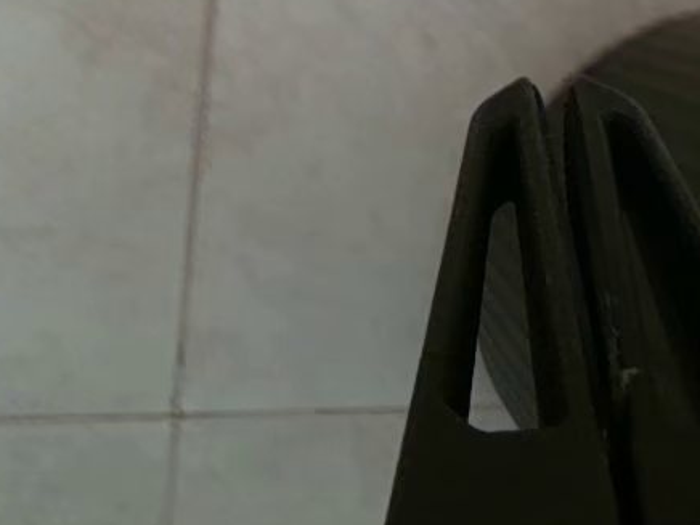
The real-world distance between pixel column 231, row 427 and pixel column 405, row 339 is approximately 6.8 cm.
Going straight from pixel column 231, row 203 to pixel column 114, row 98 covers 5.1 cm.
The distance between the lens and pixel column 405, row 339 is 38.9 cm.
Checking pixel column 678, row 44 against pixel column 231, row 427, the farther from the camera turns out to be pixel column 231, row 427.
